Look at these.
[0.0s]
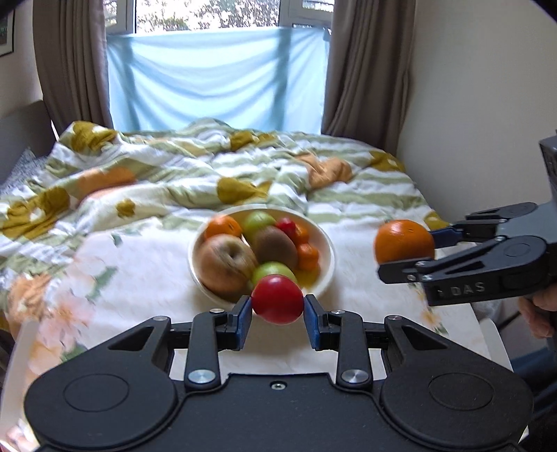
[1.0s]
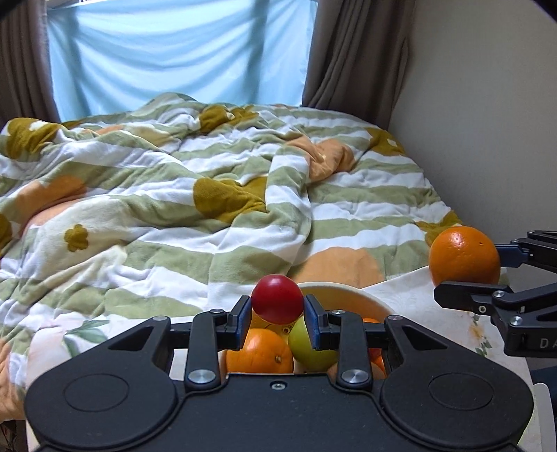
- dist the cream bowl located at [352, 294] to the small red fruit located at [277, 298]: 0.132 m
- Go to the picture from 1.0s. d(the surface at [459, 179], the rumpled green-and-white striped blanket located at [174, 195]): 0.953 m
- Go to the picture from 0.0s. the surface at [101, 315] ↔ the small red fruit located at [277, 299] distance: 0.280 m
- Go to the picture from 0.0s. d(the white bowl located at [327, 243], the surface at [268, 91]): 1.292 m
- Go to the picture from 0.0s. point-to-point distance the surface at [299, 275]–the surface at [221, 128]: 1.041 m
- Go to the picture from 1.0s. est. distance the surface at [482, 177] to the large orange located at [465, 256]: 0.828 m
